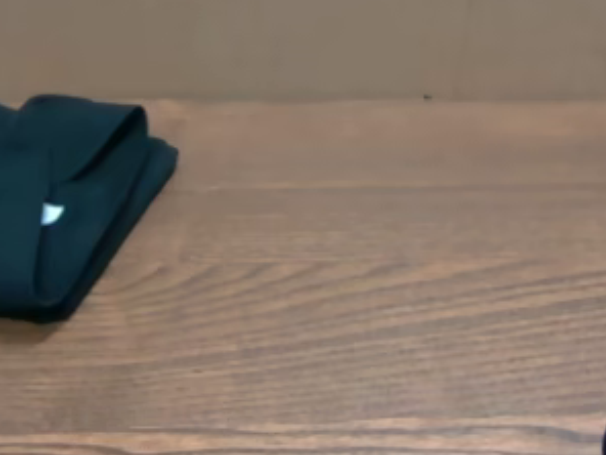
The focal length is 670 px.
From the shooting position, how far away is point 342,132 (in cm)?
56.2

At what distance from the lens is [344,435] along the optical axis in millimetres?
301

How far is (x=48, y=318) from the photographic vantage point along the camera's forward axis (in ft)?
1.18

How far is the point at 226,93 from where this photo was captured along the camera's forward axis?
0.62 m

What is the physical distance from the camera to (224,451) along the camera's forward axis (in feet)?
0.96

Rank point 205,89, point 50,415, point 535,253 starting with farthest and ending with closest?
point 205,89 → point 535,253 → point 50,415

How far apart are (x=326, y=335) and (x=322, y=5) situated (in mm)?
336

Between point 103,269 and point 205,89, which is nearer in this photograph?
point 103,269

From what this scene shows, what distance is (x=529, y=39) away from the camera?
0.60 meters

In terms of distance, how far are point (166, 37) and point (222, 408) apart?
384 mm

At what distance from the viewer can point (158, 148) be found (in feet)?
1.57

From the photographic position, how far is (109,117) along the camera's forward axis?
446 millimetres

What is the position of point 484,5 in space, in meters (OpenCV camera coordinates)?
(0.161, -0.198, 0.584)

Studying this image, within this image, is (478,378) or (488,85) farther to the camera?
(488,85)

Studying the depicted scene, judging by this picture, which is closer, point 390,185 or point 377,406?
point 377,406

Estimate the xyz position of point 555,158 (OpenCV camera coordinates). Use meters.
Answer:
(0.201, -0.055, 0.530)

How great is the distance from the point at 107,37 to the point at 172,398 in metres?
0.39

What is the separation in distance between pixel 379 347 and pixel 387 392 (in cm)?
3.0

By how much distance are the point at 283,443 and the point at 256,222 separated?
0.18 metres

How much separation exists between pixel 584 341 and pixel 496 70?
1.097ft

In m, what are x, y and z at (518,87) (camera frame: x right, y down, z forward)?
(0.205, -0.134, 0.628)

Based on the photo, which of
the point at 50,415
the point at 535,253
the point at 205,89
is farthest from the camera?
the point at 205,89

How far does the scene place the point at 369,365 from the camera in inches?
13.30
